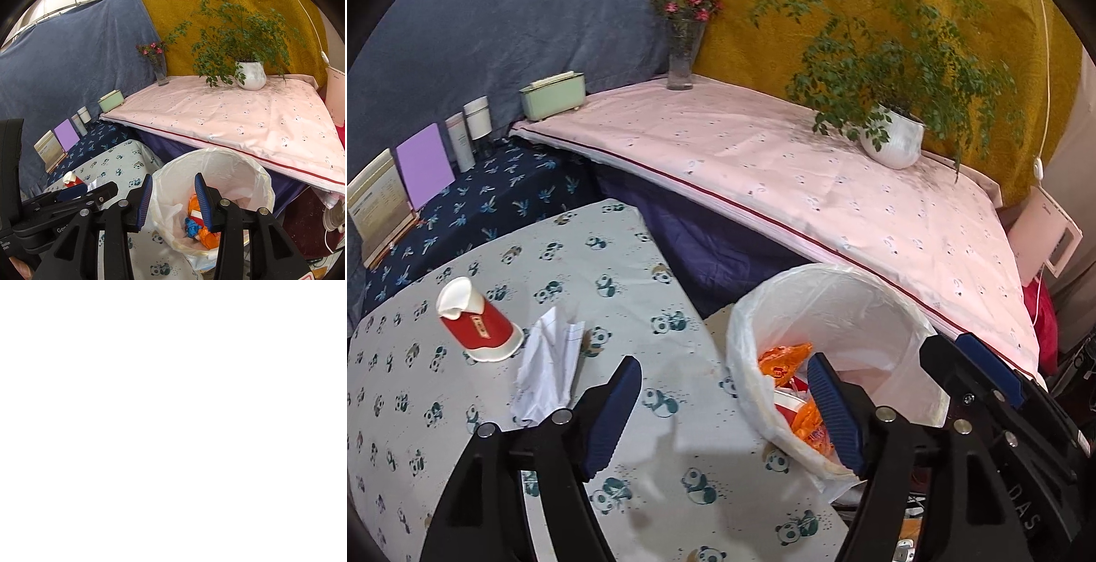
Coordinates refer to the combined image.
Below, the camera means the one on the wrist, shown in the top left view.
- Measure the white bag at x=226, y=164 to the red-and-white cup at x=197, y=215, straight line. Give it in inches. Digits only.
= 7.3
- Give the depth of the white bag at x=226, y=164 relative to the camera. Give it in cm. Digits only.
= 32.5
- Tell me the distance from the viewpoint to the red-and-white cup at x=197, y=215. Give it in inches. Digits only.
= 14.4
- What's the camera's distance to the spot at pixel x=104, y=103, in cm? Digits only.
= 84.5
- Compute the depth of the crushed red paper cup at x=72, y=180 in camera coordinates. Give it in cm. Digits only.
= 29.8
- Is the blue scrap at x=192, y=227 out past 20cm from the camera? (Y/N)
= Y
